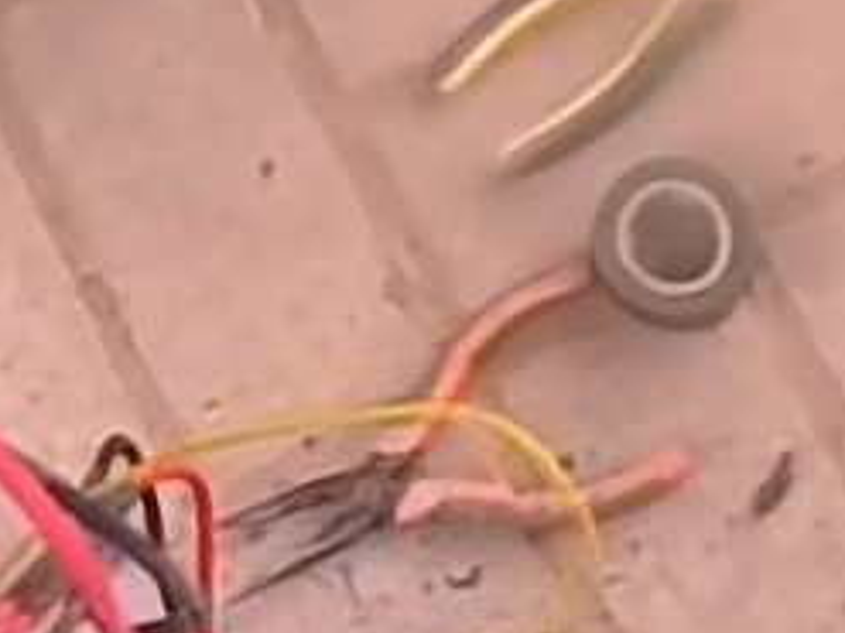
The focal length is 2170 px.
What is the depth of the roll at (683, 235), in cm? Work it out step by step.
Opposite edges: (674, 157), (674, 332)
Actual size ≈ 5.6 cm
Size in the image = 332 - 157 = 175 px
Depth = focal length · actual size / size in the image = 2170 · 5.6 / 175 = 69.4 cm
